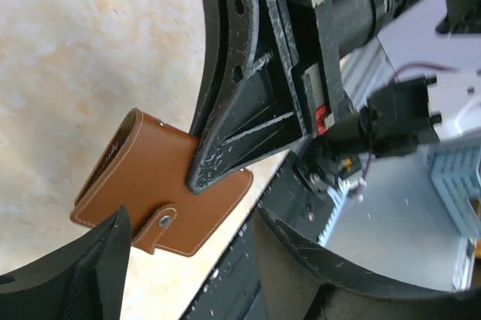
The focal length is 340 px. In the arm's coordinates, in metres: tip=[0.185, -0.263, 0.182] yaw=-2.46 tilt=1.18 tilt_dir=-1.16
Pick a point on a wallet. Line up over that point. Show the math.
Wallet: at (136, 181)
Going straight down, the gripper lands at: (80, 233)
Error right in the picture ≈ -0.001 m
Error up in the picture ≈ 0.025 m
Picture right, in the arm's axes = (cos(yaw), sin(yaw)) = (cos(-2.46), sin(-2.46)) = (-0.777, -0.630)
Picture up, in the arm's axes = (-sin(yaw), cos(yaw)) = (0.630, -0.777)
Move = error right · picture right + error up · picture up = -0.001 · (-0.777, -0.630) + 0.025 · (0.630, -0.777) = (0.017, -0.019) m
Target = tip + move = (0.185, -0.263) + (0.017, -0.019) = (0.202, -0.282) m
Distance to move = √(0.017² + (-0.019)²) = 0.025 m
Lined up before the move (within 0.02 m)? 0.025 ≥ 0.02, so no
